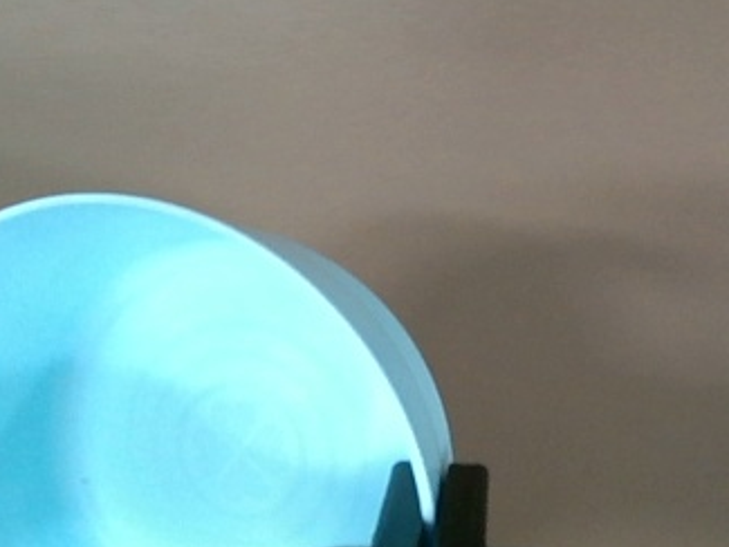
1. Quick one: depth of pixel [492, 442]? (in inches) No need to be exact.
11 in
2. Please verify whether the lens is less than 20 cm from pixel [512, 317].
no
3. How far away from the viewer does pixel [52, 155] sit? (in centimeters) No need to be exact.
30 cm
